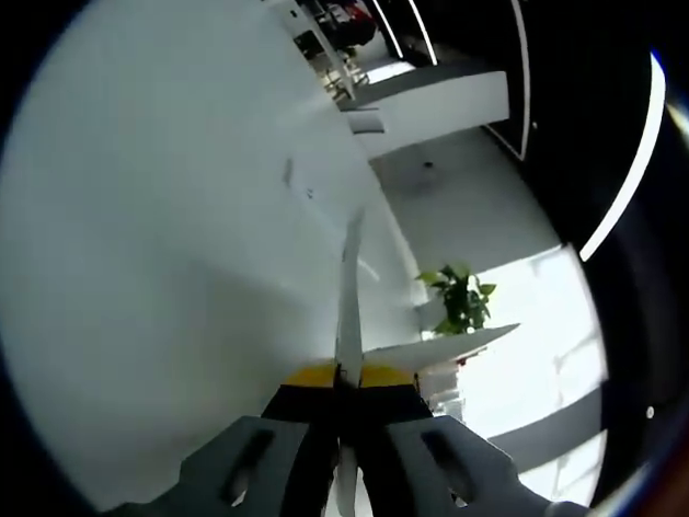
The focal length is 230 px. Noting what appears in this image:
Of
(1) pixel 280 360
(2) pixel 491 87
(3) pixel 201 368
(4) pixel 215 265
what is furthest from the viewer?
(2) pixel 491 87

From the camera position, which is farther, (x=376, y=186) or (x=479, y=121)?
(x=479, y=121)

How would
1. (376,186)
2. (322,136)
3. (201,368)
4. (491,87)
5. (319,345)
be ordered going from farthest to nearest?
1. (491,87)
2. (376,186)
3. (322,136)
4. (319,345)
5. (201,368)

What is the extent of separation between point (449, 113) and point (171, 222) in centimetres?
290.4

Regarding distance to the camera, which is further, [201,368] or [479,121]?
[479,121]

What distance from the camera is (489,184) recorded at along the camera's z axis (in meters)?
2.543

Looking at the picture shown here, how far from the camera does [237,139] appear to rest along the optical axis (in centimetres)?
17.5

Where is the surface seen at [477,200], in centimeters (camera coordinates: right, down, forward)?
(167.5, -72.8, 254.1)

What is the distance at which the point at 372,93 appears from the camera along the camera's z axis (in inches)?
84.39

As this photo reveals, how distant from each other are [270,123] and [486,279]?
257.3 cm

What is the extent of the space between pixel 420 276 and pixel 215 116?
1.079 m

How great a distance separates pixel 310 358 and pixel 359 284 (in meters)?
0.191

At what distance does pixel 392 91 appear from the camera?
201.4 centimetres

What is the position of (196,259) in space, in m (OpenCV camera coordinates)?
(-0.086, 0.000, 0.116)

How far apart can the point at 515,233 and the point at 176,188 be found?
2.963m

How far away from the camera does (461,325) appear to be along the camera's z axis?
0.866 metres

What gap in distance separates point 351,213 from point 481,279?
91.57 inches

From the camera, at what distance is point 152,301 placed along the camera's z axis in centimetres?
8.3

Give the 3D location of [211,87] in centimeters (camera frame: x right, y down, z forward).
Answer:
(-12.6, -16.0, 14.6)

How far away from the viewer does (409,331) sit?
0.647 metres

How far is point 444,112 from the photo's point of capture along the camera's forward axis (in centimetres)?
210.0

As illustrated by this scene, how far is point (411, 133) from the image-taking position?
2.386 m
